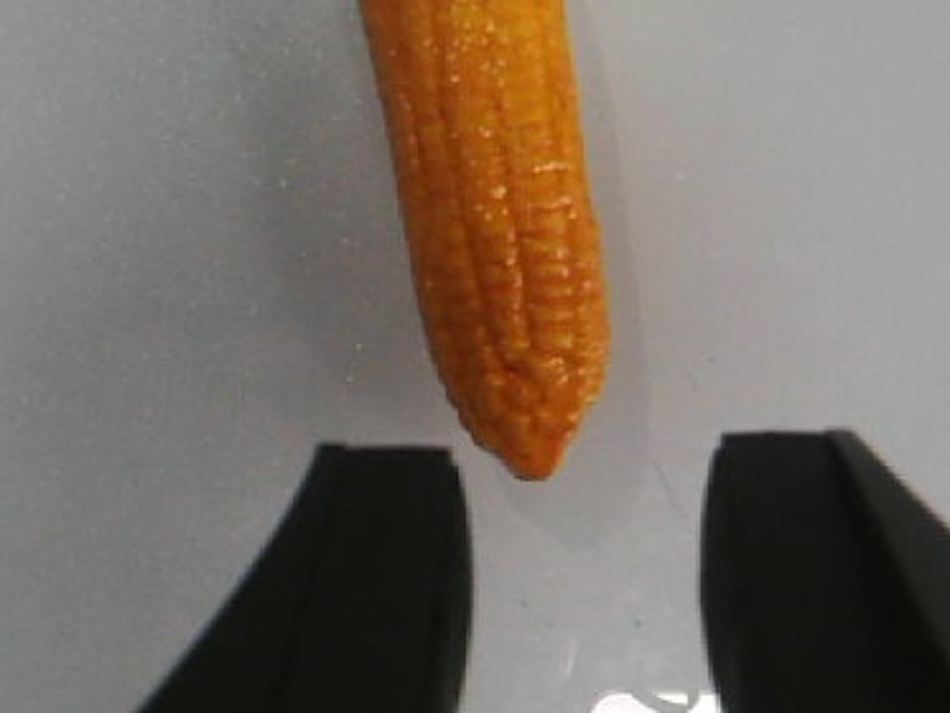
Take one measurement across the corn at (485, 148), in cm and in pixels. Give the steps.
Physical size ≈ 3.7 cm
Endpoints: (396, 167), (578, 130)
Apparent size = √((578 - 396)² + (167 - 130)²) = 186 px
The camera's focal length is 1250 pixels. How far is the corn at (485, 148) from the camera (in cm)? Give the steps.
Distance from the camera = focal length × physical size / apparent size = 1250 × 3.7 / 186 = 24.9 cm
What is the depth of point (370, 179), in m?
0.284
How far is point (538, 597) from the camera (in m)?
0.269
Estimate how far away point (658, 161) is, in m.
0.288
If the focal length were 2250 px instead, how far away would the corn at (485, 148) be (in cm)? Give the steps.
Distance from the camera = focal length × physical size / apparent size = 2250 × 3.7 / 186 = 44.8 cm
